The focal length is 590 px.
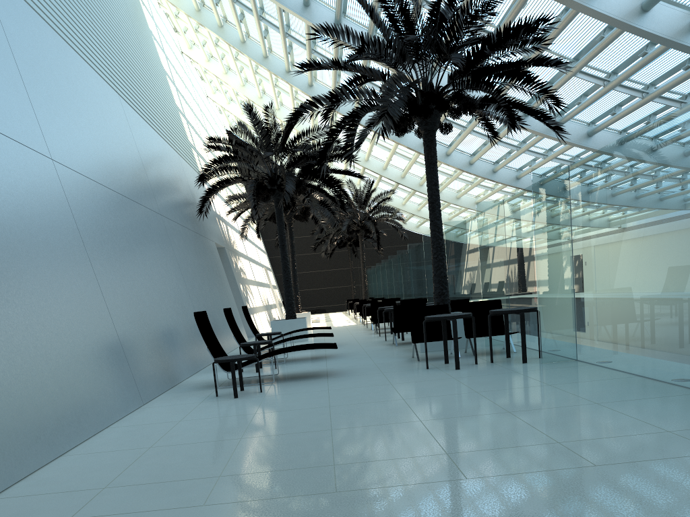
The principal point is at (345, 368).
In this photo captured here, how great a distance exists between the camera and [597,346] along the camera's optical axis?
7.55m

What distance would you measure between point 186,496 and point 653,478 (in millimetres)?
2856

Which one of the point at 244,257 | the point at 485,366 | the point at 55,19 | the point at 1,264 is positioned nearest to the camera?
the point at 1,264

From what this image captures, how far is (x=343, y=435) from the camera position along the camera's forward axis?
5079mm

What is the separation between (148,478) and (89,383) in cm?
248

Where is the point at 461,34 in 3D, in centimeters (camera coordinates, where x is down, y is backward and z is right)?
(-546, -961, 191)

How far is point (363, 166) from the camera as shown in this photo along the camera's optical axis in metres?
28.2

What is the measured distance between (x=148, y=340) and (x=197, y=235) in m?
7.69

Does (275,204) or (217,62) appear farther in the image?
(217,62)

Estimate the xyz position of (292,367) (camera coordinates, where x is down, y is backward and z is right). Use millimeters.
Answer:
(3, -10450, -941)

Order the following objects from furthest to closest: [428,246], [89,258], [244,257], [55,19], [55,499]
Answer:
[244,257] → [428,246] → [55,19] → [89,258] → [55,499]

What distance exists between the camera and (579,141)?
1655 centimetres

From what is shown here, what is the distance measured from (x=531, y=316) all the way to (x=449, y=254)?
4228mm

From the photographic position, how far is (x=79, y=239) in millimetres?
7378

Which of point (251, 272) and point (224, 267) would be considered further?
point (251, 272)

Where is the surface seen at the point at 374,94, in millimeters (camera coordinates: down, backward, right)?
(-5078, -10911, 544)

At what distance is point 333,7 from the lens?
15.9 metres

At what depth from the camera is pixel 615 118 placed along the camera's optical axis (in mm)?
15005

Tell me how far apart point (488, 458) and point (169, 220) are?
1087 centimetres

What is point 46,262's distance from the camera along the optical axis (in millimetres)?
6247

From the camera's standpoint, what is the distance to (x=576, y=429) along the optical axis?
15.1 ft

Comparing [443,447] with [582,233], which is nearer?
[443,447]

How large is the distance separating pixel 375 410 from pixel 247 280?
1899cm
